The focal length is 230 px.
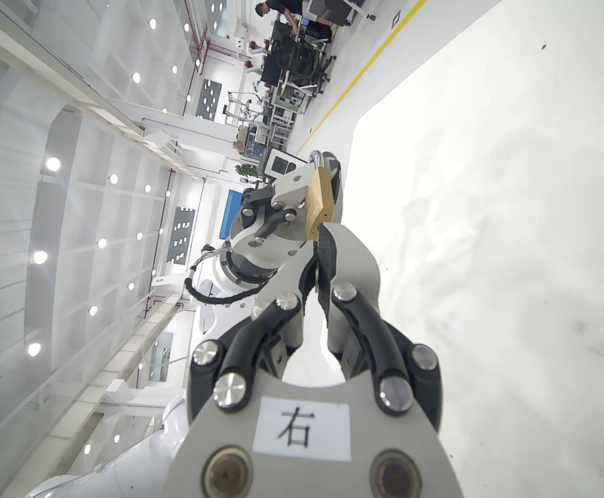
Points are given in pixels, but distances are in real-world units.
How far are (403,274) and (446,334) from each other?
111 mm

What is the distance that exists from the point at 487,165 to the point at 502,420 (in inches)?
10.32

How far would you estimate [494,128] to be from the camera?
0.809 feet

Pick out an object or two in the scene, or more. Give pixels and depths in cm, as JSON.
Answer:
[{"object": "lock", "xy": [319, 203], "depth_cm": 17.1}]

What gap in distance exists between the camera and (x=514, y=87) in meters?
0.228

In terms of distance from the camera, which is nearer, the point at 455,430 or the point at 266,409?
the point at 266,409

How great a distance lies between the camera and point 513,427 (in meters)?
0.179

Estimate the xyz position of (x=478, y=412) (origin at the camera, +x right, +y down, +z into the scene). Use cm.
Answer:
(17.7, 18.4, 21.2)

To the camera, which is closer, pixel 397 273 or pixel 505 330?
pixel 505 330

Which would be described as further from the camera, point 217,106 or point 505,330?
point 217,106

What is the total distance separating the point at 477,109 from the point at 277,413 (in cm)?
36.7

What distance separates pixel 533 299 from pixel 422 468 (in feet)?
0.732

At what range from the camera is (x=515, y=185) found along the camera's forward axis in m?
0.220

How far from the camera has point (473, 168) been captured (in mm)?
267

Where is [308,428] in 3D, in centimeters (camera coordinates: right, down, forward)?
(0.1, 5.4, 6.0)

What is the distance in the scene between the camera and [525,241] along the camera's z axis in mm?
204

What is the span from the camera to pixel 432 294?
11.81 inches

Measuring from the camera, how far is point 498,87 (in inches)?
9.69
